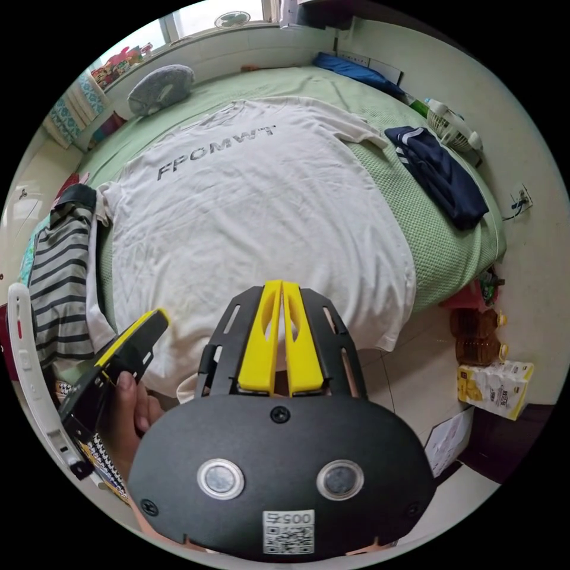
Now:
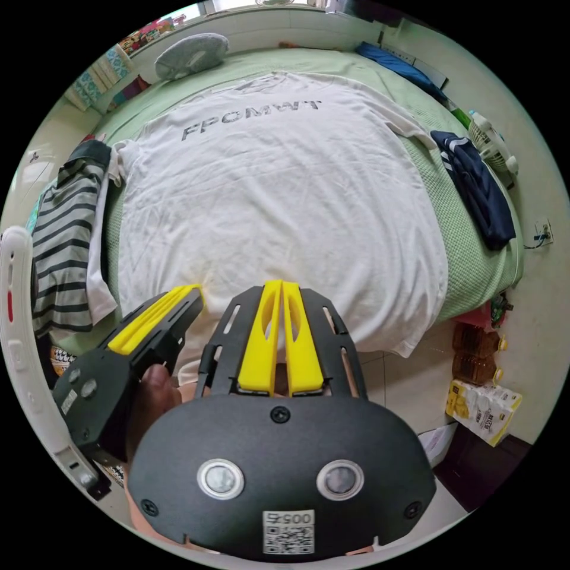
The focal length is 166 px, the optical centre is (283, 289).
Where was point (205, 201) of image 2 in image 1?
[182, 234]
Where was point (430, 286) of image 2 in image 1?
[396, 278]
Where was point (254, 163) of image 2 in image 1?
[220, 195]
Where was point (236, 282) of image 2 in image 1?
[213, 301]
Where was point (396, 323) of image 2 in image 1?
[367, 319]
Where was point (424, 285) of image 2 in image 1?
[388, 279]
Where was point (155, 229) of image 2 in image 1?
[143, 263]
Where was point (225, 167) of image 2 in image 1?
[196, 202]
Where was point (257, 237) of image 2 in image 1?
[227, 260]
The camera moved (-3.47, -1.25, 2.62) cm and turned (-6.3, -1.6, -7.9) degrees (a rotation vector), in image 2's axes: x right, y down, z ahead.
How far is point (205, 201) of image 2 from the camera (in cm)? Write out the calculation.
Same point in image 1: (182, 234)
Lens distortion: too large to triangulate
Depth by eye: about 21.7 cm
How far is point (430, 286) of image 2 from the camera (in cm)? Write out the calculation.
Same point in image 1: (396, 278)
Lens distortion: too large to triangulate
Depth by eye: about 18.7 cm
